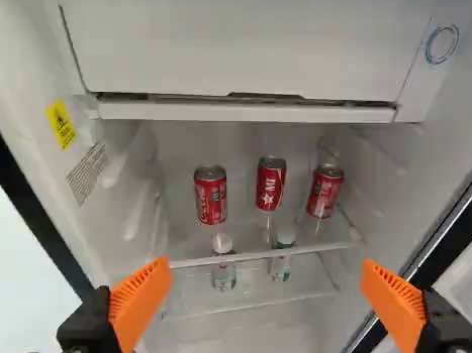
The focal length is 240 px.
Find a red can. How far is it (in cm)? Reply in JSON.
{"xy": [210, 180], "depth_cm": 40.6}
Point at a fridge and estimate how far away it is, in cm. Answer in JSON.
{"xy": [98, 79], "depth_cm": 20.7}
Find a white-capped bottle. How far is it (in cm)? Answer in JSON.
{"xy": [223, 273], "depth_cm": 51.8}
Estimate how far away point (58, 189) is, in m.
0.186
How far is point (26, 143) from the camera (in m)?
0.159
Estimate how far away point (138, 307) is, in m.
0.135
